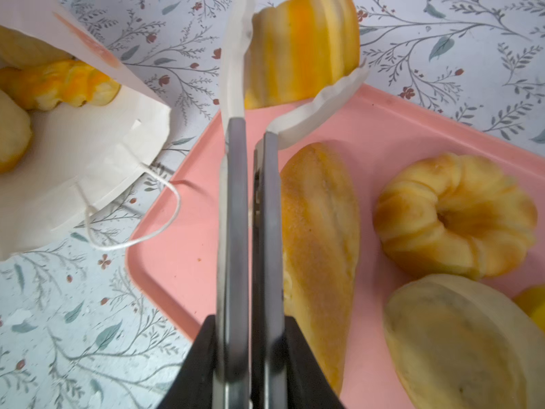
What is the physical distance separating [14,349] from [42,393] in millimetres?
54

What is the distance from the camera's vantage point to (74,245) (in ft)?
0.758

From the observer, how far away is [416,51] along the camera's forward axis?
24.8 cm

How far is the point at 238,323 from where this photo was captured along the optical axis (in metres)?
0.070

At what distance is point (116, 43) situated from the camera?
0.970 feet

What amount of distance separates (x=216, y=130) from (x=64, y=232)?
18.3 cm

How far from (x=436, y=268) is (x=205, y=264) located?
17.8 centimetres

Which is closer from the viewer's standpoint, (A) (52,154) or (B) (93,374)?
(B) (93,374)

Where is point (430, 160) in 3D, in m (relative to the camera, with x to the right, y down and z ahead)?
(0.111, -0.030, 0.174)

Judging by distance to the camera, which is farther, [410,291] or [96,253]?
[96,253]

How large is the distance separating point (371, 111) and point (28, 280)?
39.7 centimetres

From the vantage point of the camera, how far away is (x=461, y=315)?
0.436 feet

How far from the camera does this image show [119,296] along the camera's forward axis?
215 mm

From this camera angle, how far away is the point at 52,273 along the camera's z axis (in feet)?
0.740

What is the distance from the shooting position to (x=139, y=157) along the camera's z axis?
0.773ft

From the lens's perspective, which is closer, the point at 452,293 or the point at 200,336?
the point at 200,336

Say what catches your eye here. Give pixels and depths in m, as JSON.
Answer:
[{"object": "round bun", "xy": [465, 340], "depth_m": 0.130}]

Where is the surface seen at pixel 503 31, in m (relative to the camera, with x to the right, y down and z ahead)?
(0.225, -0.160, 0.245)
